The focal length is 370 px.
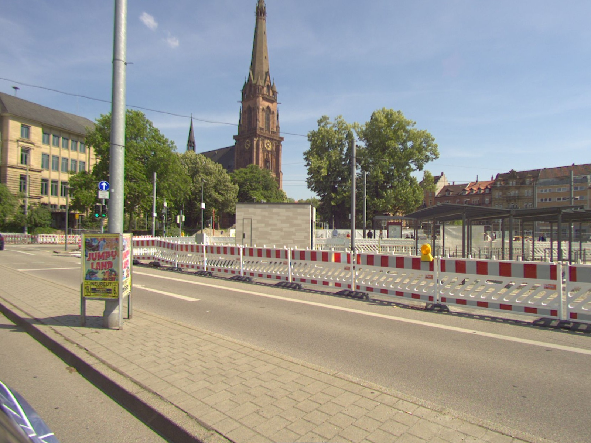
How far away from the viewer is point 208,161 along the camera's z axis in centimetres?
7032

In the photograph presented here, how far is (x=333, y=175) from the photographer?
56.4m

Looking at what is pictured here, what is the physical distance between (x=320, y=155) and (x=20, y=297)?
60.3m

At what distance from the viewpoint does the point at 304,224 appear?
17.6 metres

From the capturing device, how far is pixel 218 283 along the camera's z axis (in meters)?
11.5

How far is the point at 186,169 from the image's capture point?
6666 centimetres

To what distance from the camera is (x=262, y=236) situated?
58.8 ft

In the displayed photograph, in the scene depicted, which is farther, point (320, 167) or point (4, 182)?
point (4, 182)

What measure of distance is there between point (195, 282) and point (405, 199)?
1815 inches

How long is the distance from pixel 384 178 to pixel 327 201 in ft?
31.3

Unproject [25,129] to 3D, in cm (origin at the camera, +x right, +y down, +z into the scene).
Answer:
(-4493, -1494, 6312)

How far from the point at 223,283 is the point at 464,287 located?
25.4 ft

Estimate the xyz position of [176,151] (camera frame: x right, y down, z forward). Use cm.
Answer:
(-2027, -1159, 6377)

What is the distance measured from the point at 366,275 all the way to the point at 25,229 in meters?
54.3

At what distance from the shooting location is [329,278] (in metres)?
12.4

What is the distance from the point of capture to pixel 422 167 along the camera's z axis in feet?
184

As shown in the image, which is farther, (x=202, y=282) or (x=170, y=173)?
(x=170, y=173)

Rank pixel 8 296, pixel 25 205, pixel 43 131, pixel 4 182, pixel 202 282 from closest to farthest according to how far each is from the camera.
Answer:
pixel 8 296 → pixel 202 282 → pixel 25 205 → pixel 4 182 → pixel 43 131

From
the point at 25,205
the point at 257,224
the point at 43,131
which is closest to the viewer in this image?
the point at 257,224

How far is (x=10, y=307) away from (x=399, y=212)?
57525 millimetres

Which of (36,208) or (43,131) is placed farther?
(43,131)

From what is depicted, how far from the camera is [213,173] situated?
226 ft

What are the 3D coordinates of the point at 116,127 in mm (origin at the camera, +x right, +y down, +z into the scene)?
(-2439, -1248, 5125)
